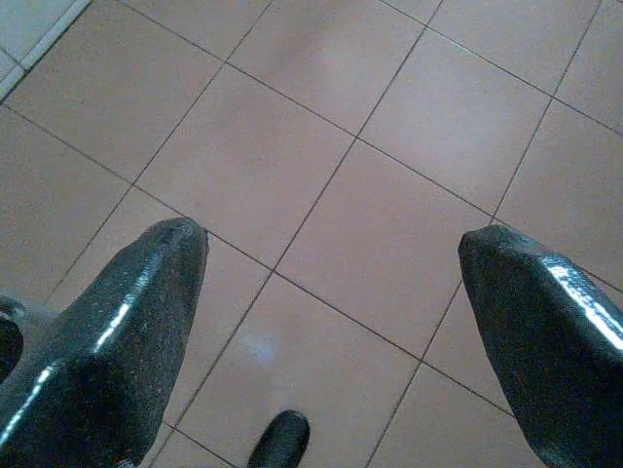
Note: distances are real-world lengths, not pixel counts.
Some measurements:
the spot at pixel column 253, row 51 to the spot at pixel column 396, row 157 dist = 36.5 cm
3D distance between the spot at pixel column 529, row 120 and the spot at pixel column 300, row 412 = 72.5 cm
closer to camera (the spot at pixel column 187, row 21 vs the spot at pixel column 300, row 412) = the spot at pixel column 300, row 412
